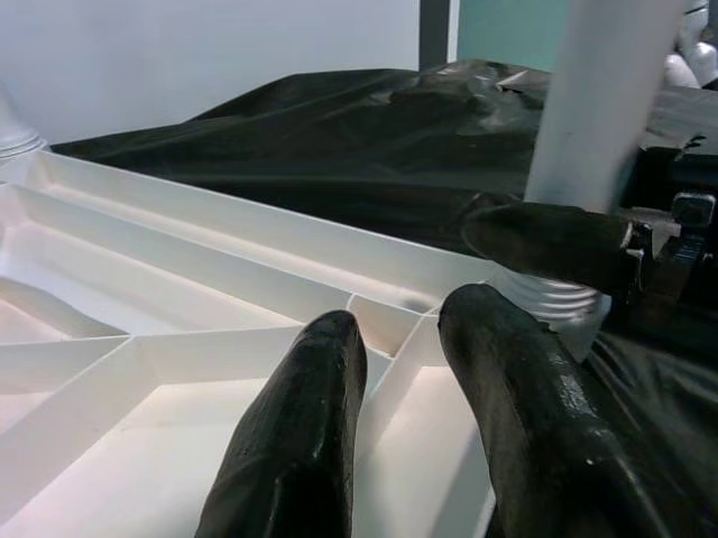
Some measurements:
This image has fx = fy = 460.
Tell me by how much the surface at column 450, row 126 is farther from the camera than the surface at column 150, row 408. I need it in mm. 248 mm.
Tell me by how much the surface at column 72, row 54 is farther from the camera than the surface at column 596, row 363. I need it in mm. 245 mm.
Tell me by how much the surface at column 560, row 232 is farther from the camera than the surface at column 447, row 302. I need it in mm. 62 mm.
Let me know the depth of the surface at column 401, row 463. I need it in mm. 155 mm.
